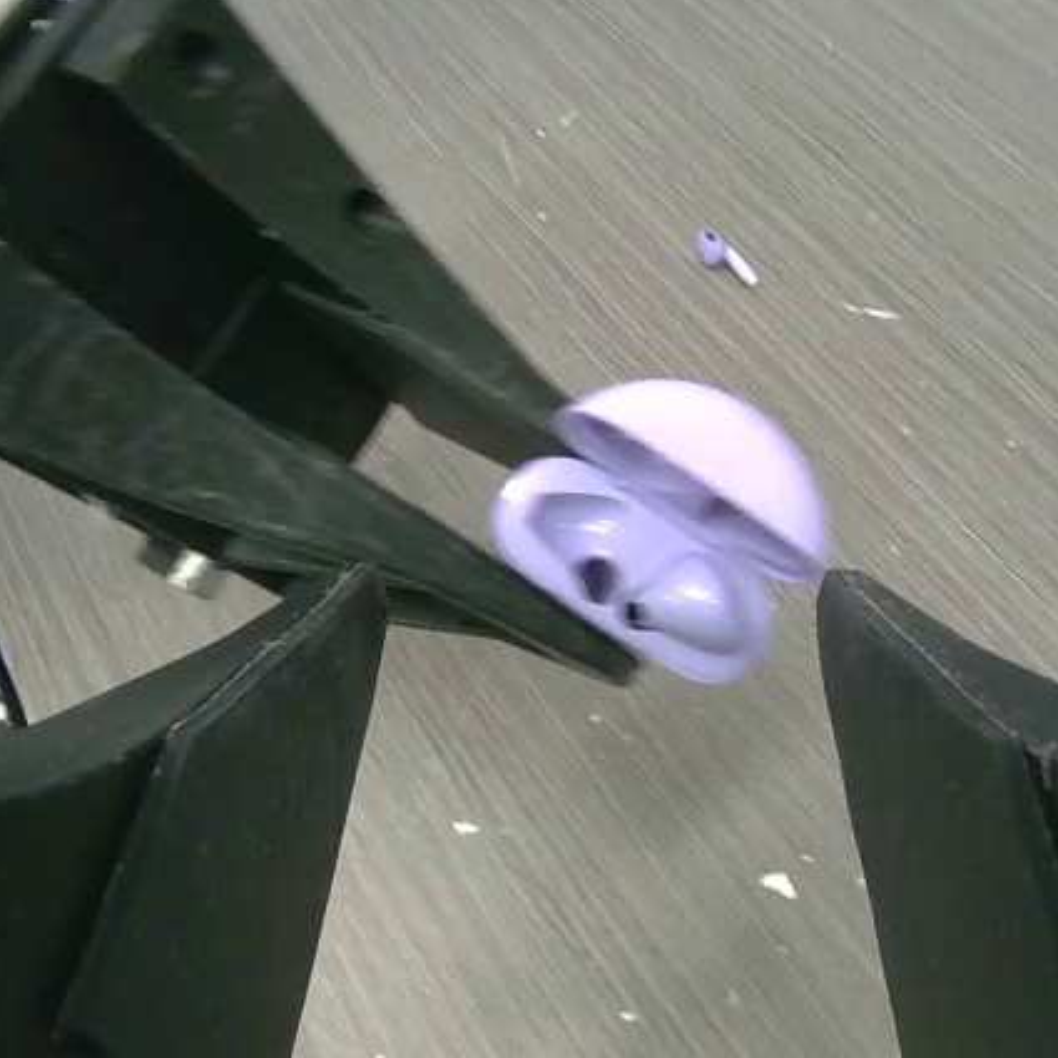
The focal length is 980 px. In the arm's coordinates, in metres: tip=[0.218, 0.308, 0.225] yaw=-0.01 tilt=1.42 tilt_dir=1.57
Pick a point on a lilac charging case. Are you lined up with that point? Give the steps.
Lilac charging case: at (663, 531)
Going straight down, the gripper lands at: (598, 601)
Error right in the picture ~ 0.010 m
Error up in the picture ~ 0.010 m
Picture right, in the arm's axes = (cos(yaw), sin(yaw)) = (cos(-0.01), sin(-0.01)) = (1.000, -0.010)
Picture up, in the arm's axes = (-sin(yaw), cos(yaw)) = (0.010, 1.000)
Move = error right * picture right + error up * picture up = 0.010 * (1.000, -0.010) + 0.010 * (0.010, 1.000) = (0.010, 0.010) m
Target = tip + move = (0.218, 0.308) + (0.010, 0.010) = (0.228, 0.318) m
Distance to move = sqrt(0.010**2 + 0.010**2) = 0.014 m
Lined up (within 0.02 m)? 0.014 < 0.02, so yes
